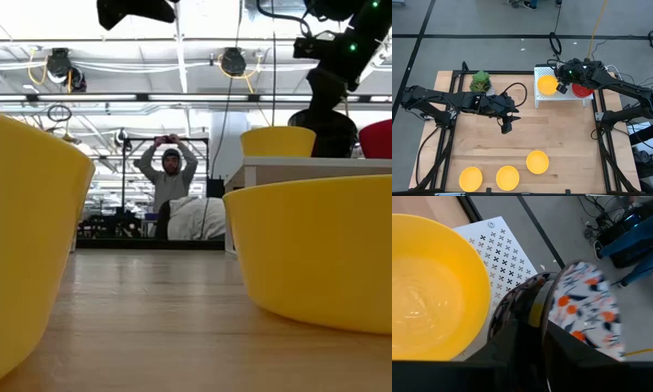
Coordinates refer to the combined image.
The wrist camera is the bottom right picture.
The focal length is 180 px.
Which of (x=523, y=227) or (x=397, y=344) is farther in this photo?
(x=523, y=227)

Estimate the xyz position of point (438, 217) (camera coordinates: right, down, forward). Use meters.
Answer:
(-0.170, -0.155, 0.345)

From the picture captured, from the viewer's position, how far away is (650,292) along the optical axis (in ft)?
7.581

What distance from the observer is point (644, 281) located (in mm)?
2337

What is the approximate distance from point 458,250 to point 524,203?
6.027 ft

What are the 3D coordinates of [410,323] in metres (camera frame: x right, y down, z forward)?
(-0.097, 0.026, 0.146)

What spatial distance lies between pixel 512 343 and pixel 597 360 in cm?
3.1

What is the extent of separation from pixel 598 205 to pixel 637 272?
3.221 ft

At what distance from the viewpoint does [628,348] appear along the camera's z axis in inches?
70.47

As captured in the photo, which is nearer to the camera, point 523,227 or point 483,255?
point 483,255

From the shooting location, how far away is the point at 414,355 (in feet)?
0.431

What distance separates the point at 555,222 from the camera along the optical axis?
1.896m

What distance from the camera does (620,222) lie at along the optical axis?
75.70 inches

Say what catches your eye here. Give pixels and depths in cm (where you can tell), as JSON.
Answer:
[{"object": "white speckled bowl", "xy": [585, 305], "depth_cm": 16.9}, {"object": "dark outer wall", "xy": [512, 310]}]

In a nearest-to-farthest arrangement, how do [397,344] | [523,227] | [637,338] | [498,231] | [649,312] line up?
1. [397,344]
2. [498,231]
3. [523,227]
4. [637,338]
5. [649,312]

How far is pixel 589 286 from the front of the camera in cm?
16.1

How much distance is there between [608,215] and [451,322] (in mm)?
2533

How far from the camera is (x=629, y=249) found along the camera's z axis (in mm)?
1969
